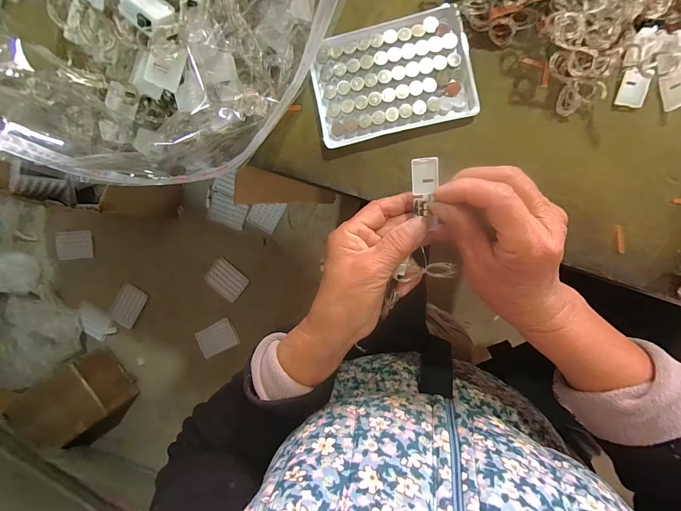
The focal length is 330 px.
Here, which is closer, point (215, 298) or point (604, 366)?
point (604, 366)

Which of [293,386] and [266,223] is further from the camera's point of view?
[266,223]

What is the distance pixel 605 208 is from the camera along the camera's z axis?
0.279 metres

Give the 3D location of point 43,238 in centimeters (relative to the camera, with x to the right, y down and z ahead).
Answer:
(-108.4, -6.2, 114.6)

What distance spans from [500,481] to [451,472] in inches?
1.15

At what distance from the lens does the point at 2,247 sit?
119.7 cm

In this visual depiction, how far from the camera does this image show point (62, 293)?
123.8cm

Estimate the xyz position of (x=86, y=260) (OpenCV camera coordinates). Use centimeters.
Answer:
(-101.6, 1.9, 126.3)

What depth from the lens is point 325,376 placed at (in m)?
0.286

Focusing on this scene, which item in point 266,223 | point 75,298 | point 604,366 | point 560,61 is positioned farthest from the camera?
point 75,298

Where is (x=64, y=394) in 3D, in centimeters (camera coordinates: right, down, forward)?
(-86.5, 43.5, 98.6)

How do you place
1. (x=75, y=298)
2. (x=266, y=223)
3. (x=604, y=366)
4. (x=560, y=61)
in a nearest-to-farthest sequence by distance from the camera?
(x=604, y=366) < (x=560, y=61) < (x=266, y=223) < (x=75, y=298)

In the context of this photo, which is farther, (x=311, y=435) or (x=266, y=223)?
(x=266, y=223)

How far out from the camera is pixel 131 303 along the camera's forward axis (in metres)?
1.105

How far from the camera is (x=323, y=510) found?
0.188 metres

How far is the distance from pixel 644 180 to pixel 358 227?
0.784 ft

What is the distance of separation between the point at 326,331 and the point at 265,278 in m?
0.845

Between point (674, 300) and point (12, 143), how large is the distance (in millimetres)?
475

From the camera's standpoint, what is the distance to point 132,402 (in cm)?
115.1

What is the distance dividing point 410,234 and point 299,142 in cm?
13.2

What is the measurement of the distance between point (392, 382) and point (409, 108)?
26.7 centimetres

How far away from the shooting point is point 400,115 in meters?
0.276

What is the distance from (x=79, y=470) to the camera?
3.526 feet
